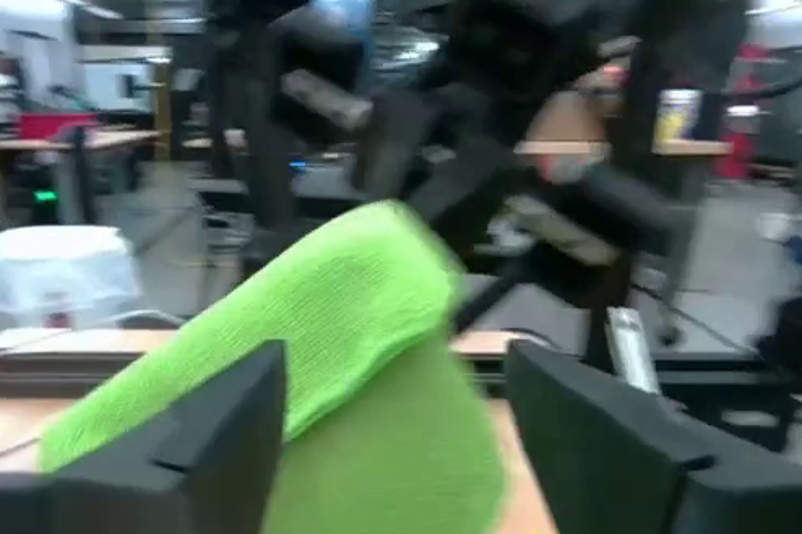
Prompt: Aligning with the green towel located at (x=388, y=481). Lateral correction? Vertical correction, in cm?
Response: left: 0.0 cm, then down: 3.2 cm

Prompt: Compute the distance along the gripper's forward axis from the finger tips to the green towel located at (x=388, y=481). I need it in cm.
Response: roughly 0.5 cm

